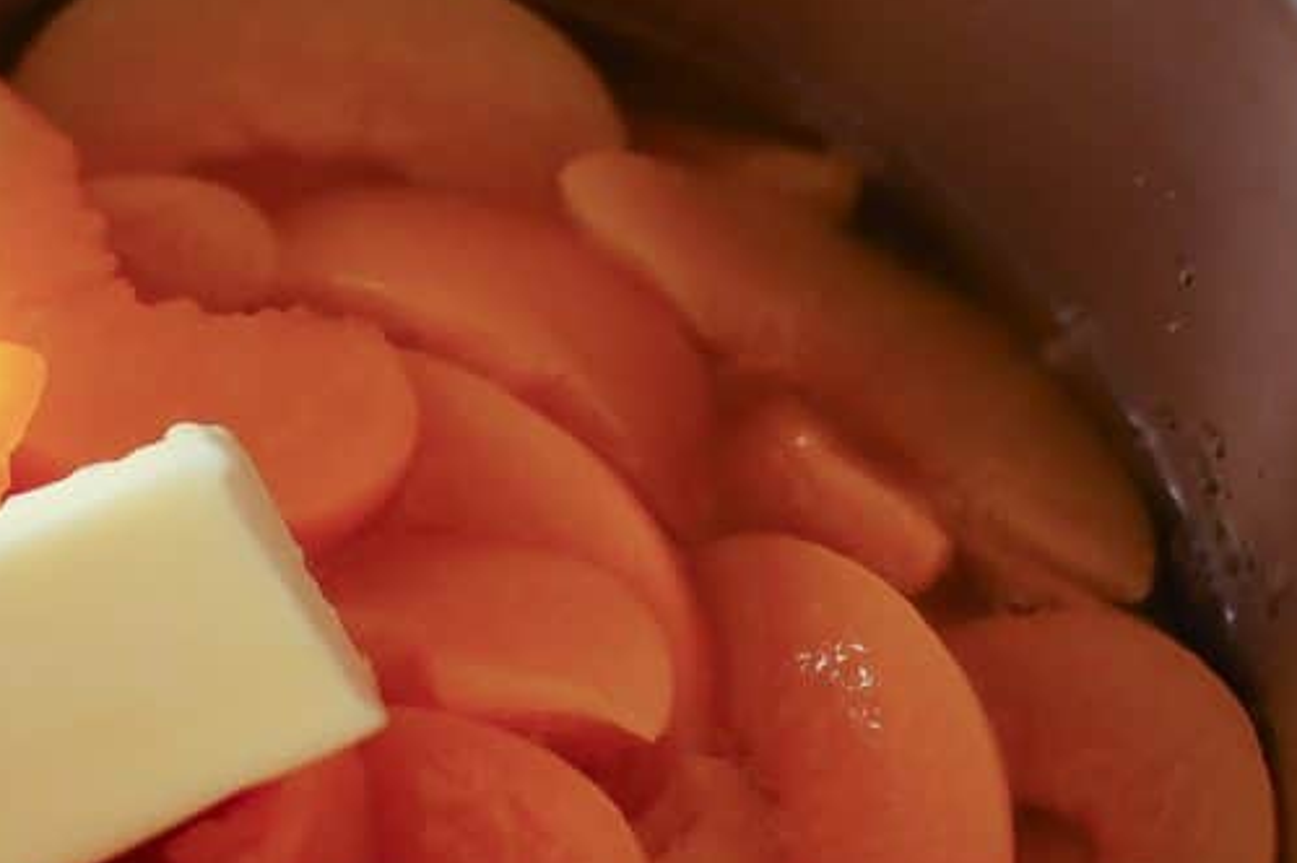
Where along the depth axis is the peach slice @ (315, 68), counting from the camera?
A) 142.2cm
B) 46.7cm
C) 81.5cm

B)

